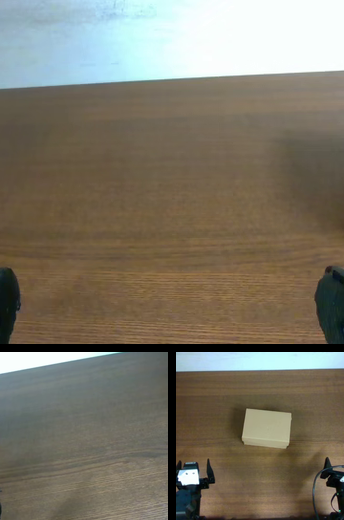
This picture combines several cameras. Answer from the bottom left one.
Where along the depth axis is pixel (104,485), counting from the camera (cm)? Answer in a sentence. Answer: Pixel (104,485) appears at a camera distance of 25.6 centimetres.
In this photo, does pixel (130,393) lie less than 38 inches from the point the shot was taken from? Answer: yes
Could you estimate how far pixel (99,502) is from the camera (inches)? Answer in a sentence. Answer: From the lens, pixel (99,502) is about 9.4 inches away.
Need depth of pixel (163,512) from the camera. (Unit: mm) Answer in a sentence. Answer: From the lens, pixel (163,512) is about 219 millimetres away.
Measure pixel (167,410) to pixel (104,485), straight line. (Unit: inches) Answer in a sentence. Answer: The actual distance between pixel (167,410) and pixel (104,485) is close to 7.9 inches.
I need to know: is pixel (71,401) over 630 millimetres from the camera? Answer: no
